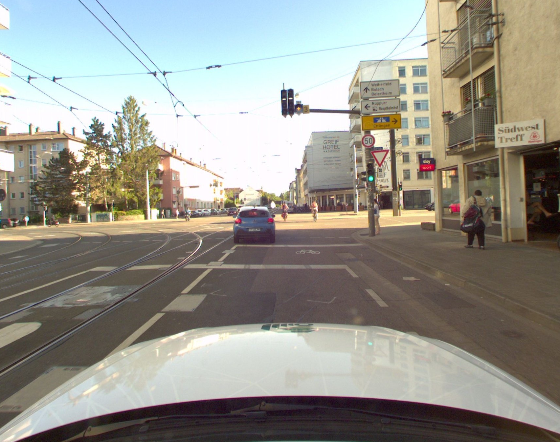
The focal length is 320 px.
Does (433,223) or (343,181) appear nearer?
(433,223)

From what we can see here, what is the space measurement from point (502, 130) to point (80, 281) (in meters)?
10.7

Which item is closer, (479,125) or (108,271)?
(108,271)

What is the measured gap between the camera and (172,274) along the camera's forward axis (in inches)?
285

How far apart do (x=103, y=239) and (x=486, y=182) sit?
18.1 metres

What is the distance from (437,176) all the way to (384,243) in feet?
15.7

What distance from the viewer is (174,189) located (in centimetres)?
6343

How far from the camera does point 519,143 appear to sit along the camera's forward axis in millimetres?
7880

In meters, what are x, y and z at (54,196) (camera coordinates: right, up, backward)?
(-35.02, 3.92, -49.61)

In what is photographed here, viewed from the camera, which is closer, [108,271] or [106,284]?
[106,284]

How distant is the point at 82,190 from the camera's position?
54.4 metres

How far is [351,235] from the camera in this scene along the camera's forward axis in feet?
51.1

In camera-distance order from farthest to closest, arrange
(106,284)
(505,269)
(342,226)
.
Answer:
1. (342,226)
2. (106,284)
3. (505,269)

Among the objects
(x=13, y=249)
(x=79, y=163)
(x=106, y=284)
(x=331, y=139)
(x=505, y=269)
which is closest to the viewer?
(x=505, y=269)

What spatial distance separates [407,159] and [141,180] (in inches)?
1739

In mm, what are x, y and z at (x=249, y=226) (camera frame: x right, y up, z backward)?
(-1172, -208, -12410)

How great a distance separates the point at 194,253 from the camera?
34.2ft

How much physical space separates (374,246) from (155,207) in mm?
57580

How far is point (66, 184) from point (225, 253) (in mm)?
57923

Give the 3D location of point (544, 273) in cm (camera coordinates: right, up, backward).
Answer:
(469, -91, -567)

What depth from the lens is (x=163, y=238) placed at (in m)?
16.5

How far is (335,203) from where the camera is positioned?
60.5m

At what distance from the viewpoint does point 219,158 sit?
195 feet
